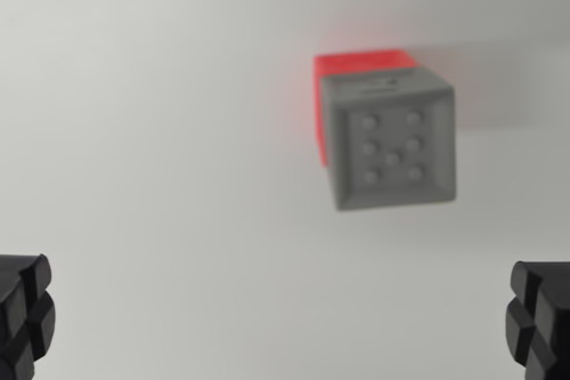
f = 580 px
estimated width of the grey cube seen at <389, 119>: 0.058 m
